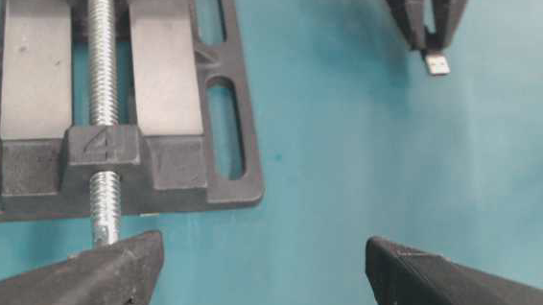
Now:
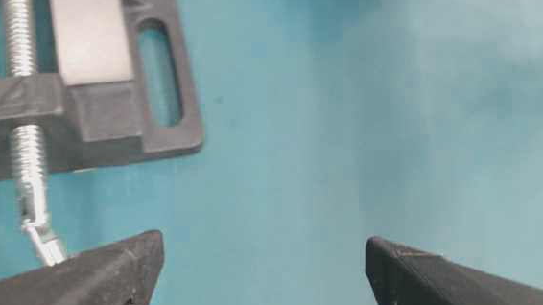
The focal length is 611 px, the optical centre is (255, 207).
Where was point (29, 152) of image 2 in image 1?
[106, 196]
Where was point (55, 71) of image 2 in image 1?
[132, 122]
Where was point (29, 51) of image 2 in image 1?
[111, 102]
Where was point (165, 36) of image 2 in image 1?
[232, 93]
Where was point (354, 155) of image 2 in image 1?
[405, 219]
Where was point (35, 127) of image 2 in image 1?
[112, 173]
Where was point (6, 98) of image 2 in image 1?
[90, 145]
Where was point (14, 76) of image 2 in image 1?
[98, 125]
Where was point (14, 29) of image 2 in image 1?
[99, 80]
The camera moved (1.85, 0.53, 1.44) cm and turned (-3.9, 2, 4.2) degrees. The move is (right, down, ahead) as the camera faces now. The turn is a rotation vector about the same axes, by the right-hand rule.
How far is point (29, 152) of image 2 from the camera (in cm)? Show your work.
Match in image 1: (106, 196)
Lens distortion: small
With the camera's turn undone = (106, 196) rotated by (3.9, -2, -4.2) degrees = (81, 166)
Parallax in x = 81 - 29 = 52 px
Pixels from centre = 81 - 255 = -174 px
Depth = (focal length · move right - pixels from centre · move ahead) / parallax = (611 · 1.85 - (-174) · 1.44) / 52 = (1130.35 - (-250.56)) / 52 = 1380.91 / 52 = 26.6 cm
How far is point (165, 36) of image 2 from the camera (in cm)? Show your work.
Match in image 1: (232, 93)
Lens distortion: small
With the camera's turn undone = (232, 93) rotated by (3.9, -2, -4.2) degrees = (200, 52)
Parallax in x = 200 - 165 = 35 px
Pixels from centre = 200 - 255 = -55 px
Depth = (focal length · move right - pixels from centre · move ahead) / parallax = (611 · 1.85 - (-55) · 1.44) / 35 = (1130.35 - (-79.2)) / 35 = 1209.55 / 35 = 34.6 cm
